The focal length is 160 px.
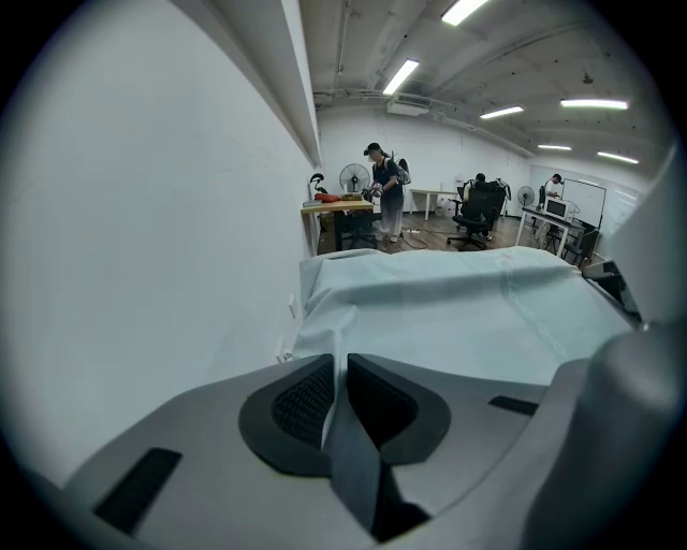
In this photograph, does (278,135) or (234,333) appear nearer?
(234,333)

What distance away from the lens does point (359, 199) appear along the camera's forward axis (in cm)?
157.3

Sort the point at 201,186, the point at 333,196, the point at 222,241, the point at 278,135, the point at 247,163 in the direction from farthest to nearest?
1. the point at 333,196
2. the point at 278,135
3. the point at 247,163
4. the point at 222,241
5. the point at 201,186

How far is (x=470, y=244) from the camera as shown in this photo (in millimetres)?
2196

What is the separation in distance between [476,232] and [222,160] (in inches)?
107.79

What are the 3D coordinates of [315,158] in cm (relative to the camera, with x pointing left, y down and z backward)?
(44.3, -213.7, -256.8)

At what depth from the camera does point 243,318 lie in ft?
1.16

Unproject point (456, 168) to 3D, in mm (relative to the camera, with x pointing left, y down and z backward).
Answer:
(-3579, -3248, -3726)

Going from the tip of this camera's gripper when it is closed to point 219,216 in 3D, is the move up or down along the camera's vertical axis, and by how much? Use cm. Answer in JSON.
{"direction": "up", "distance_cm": 17.6}

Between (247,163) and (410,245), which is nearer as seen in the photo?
(247,163)

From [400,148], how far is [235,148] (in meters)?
4.83

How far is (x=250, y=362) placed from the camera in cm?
34.9

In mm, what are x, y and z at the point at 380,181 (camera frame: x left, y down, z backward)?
(-595, -1351, -2093)

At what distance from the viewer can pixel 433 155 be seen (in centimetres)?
358.5

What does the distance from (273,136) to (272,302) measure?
778mm

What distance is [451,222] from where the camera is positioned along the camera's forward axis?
11.192 ft

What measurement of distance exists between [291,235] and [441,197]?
510.6 cm

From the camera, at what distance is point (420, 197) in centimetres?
421.5

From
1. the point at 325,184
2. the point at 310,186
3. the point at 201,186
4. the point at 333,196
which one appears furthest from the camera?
the point at 325,184

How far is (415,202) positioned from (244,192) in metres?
5.05

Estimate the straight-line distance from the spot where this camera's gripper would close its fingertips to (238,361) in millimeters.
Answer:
334

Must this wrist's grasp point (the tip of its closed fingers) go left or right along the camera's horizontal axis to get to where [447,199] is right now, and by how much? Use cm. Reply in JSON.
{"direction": "right", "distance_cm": 324.1}

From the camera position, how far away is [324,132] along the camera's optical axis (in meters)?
3.30

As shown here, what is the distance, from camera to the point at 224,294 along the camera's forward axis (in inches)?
11.59

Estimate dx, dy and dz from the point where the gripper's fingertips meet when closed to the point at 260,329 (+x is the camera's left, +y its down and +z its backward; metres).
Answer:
(0.243, 0.110, -0.328)

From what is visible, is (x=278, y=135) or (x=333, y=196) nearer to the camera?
(x=278, y=135)

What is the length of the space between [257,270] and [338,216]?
125.3 cm
